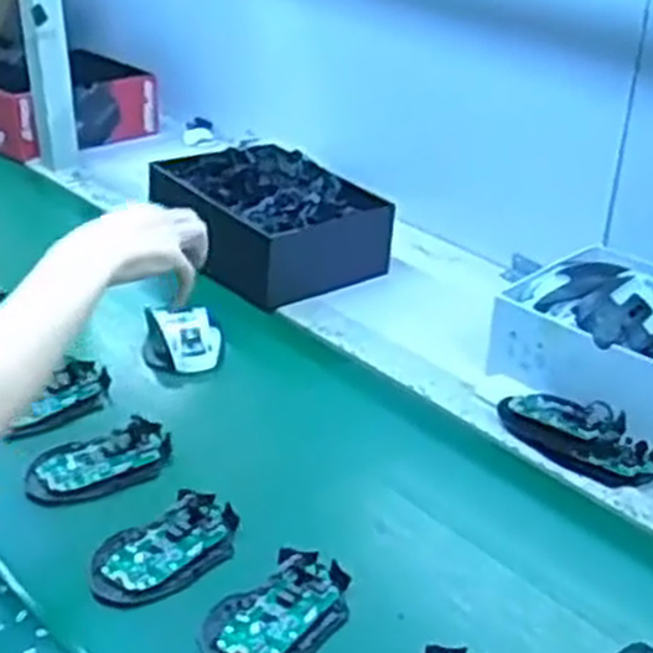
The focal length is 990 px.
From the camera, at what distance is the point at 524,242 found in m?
1.182

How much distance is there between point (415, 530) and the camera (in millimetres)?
750

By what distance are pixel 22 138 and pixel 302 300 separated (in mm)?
542

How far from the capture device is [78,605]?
0.670 m

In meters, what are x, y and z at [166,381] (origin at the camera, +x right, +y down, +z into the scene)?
(-0.147, 0.052, 0.939)

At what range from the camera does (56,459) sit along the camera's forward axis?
810 mm

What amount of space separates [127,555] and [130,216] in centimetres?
28.0

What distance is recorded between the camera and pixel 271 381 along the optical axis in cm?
95.2

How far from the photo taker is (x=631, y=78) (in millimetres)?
1021

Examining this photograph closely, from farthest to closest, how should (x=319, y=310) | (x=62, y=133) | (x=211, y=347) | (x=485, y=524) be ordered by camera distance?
(x=62, y=133), (x=319, y=310), (x=211, y=347), (x=485, y=524)

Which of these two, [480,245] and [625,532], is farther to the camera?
[480,245]

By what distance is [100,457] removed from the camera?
31.86 inches

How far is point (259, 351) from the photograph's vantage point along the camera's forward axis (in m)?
0.991

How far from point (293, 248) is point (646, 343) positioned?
387 millimetres

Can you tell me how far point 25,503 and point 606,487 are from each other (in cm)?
45.9

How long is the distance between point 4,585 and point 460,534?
1.070 feet

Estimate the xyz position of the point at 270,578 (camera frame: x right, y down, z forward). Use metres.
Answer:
(-0.038, 0.175, 0.681)

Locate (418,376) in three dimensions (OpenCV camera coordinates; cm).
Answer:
(9.1, 4.9, 96.4)

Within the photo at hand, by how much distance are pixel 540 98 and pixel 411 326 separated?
328 mm

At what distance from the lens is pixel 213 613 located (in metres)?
0.658

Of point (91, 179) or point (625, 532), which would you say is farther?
point (91, 179)

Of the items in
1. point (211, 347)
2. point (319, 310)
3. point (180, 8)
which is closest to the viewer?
point (211, 347)

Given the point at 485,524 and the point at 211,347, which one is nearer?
the point at 485,524
